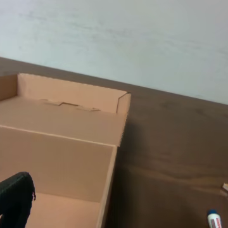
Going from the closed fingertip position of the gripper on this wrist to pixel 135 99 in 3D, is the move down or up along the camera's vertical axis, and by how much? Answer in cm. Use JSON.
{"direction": "up", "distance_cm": 7.2}

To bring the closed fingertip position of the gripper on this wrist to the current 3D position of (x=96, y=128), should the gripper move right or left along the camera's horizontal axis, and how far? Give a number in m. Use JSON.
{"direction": "left", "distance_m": 0.030}

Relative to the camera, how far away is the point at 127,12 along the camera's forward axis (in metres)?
0.54

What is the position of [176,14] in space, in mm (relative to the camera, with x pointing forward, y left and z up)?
(507, -161, 254)

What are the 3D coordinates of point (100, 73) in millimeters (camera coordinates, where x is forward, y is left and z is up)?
(638, 40, 124)

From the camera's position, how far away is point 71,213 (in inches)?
10.16

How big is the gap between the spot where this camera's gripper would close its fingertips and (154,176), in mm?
242

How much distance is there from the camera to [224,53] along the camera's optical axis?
0.52m

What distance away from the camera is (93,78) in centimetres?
63.2

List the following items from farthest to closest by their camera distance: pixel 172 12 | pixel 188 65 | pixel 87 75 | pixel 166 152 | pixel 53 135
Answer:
pixel 87 75 → pixel 188 65 → pixel 172 12 → pixel 166 152 → pixel 53 135

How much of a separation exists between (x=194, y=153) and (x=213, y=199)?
9.9cm

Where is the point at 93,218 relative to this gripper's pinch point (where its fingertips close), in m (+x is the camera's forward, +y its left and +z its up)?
(0.160, 0.033, -0.093)

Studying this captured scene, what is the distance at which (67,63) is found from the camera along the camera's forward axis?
650 mm

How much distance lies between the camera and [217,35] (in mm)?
503

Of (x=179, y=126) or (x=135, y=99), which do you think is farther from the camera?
(x=135, y=99)

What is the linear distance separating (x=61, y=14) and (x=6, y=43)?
217 millimetres

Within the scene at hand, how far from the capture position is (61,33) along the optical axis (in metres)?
0.61

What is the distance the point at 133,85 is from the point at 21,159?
1.381 feet

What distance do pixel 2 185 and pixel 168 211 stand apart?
24.5 centimetres

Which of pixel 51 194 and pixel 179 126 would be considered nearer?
pixel 51 194

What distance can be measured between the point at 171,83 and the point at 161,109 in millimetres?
125

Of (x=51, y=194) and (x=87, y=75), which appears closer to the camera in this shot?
(x=51, y=194)

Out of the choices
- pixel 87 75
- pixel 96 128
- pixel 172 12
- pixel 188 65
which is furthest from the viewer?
pixel 87 75

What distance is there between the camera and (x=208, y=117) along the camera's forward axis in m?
0.50

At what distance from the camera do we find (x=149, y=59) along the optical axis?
1.899ft

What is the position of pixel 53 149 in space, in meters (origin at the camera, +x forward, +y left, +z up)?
(0.241, 0.069, -0.041)

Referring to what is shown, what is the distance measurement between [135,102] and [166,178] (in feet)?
0.81
